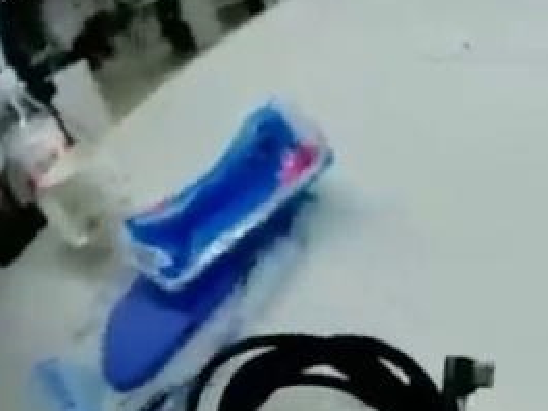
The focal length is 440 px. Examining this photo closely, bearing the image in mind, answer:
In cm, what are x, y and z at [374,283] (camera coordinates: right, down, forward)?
(5.2, 4.0, 22.2)

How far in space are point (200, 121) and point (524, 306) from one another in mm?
416

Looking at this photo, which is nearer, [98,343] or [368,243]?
[368,243]

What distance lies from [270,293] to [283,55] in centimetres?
43.0

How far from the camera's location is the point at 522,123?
0.275m

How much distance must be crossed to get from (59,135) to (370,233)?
297mm

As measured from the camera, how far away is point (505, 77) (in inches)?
13.11

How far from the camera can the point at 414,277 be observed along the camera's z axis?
0.213m

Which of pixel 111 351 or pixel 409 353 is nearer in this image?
pixel 409 353

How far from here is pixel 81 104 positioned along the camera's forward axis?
183.5 cm

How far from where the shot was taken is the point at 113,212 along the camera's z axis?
1.125 feet

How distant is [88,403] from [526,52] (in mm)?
459

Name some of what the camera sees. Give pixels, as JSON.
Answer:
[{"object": "coiled black cable", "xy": [322, 409]}]

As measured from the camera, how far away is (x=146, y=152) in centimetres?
50.9

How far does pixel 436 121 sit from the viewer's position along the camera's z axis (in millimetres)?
317

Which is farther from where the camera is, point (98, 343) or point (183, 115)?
point (183, 115)

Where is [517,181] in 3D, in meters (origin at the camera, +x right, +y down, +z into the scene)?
(0.144, -0.016, 0.233)

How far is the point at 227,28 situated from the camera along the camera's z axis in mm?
3987
